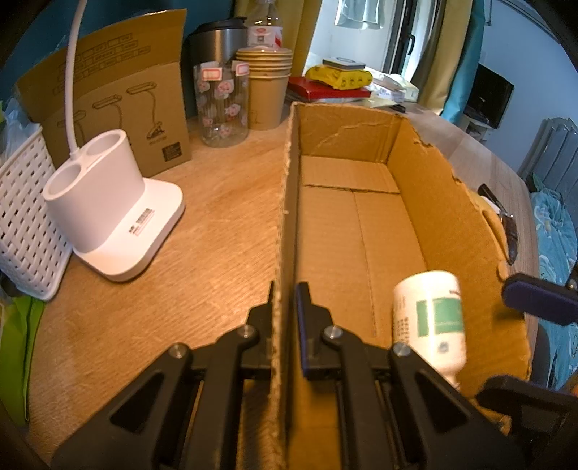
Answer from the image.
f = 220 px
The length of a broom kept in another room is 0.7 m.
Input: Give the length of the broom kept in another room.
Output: 0.7 m
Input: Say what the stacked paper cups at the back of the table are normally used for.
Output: Holding drinks
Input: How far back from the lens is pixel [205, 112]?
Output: 21.3 cm
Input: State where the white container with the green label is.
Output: It is inside the open cardboard box.
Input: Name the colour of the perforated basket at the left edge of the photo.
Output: White
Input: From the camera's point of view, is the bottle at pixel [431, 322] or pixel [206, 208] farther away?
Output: Pixel [206, 208]
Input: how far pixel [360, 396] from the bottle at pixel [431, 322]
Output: 6.5 cm
